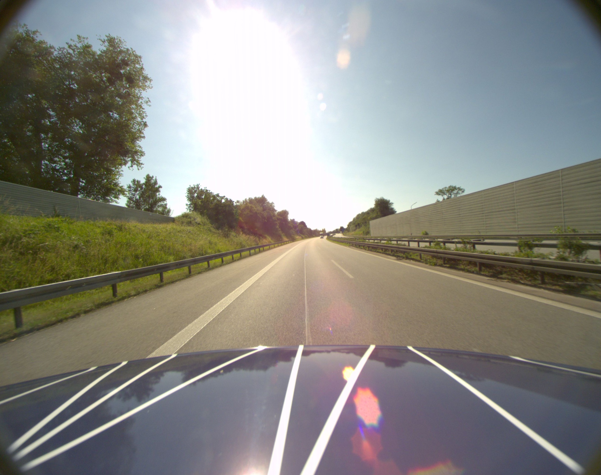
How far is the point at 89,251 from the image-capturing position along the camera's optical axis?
31.6ft

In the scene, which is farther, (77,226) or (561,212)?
(561,212)

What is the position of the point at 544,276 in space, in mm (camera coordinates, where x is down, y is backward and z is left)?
(906, -5240, -6032)

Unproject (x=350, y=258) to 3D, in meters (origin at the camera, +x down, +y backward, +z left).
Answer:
(1.33, -15.12, -3.48)

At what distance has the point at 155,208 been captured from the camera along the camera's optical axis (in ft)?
157

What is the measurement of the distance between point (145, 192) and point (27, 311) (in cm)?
5405

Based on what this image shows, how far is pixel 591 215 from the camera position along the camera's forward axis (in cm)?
1659

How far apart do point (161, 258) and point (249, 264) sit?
5.42 m

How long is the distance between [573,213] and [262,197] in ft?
233

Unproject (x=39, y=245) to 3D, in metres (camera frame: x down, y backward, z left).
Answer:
(0.19, -7.89, 9.79)

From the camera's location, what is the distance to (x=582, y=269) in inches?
193

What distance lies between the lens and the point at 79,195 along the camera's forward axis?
27.1 metres

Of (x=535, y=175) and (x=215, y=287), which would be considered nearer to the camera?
(x=215, y=287)

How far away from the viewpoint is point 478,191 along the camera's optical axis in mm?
27195

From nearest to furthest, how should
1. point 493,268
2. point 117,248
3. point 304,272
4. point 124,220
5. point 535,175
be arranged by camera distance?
point 493,268 → point 304,272 → point 117,248 → point 124,220 → point 535,175

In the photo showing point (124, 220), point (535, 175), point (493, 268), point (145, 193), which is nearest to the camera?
point (493, 268)

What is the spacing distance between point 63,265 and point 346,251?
64.0 feet

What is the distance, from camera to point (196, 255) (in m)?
16.8

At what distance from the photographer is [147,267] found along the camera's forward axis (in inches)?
466

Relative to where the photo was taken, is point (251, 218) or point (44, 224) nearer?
point (44, 224)

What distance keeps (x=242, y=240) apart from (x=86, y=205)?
16588mm

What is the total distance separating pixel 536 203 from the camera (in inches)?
805

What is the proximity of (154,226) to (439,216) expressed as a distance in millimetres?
40159
